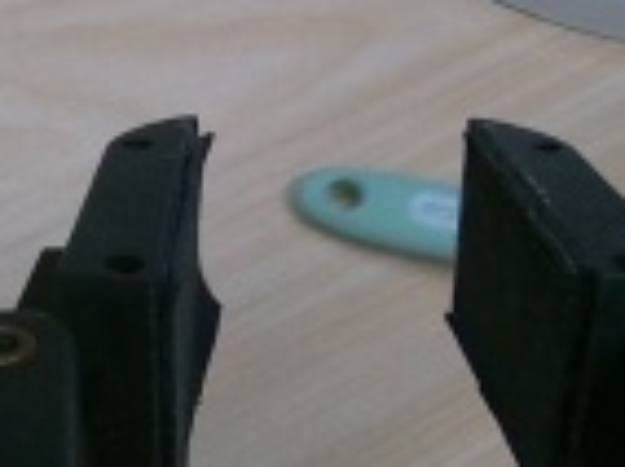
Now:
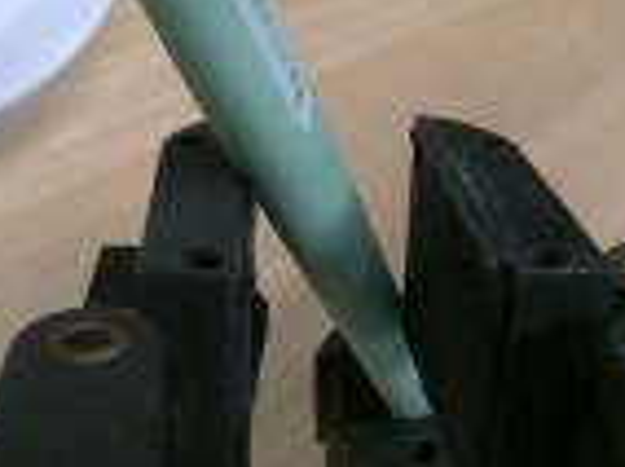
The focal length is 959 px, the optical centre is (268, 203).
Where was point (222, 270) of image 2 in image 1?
on the gripper
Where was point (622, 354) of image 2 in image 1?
on the gripper
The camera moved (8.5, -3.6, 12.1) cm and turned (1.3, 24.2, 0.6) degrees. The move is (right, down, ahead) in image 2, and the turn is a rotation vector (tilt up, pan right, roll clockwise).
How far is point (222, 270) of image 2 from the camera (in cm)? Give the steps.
Same point in image 1: it moves with the camera, so can't triangulate
Estimated depth ≈ 8.0 cm
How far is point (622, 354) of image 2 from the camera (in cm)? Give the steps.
Same point in image 1: it moves with the camera, so can't triangulate
Estimated depth ≈ 7.2 cm
